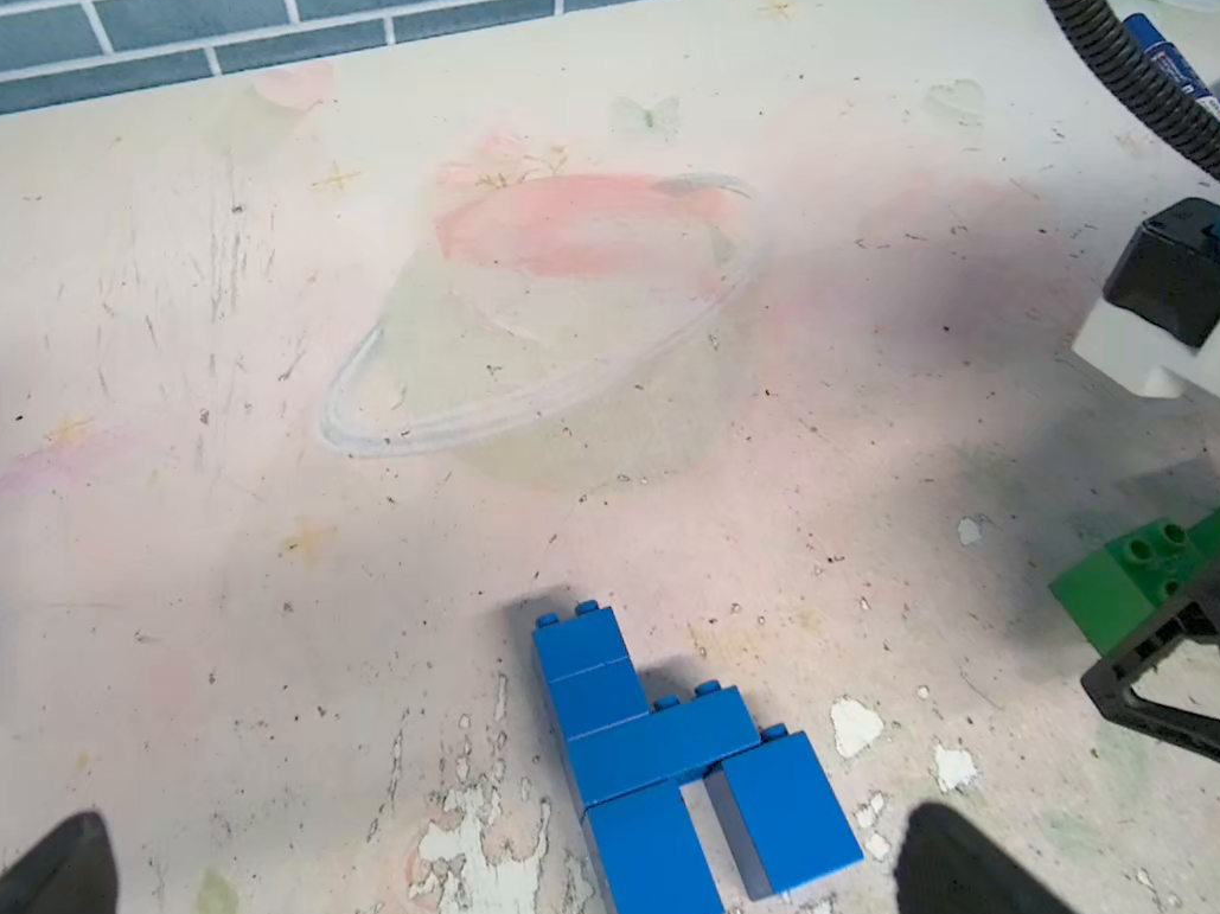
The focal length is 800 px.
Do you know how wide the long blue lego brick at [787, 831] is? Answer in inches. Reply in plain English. The long blue lego brick at [787, 831] measures 1.5 inches across.
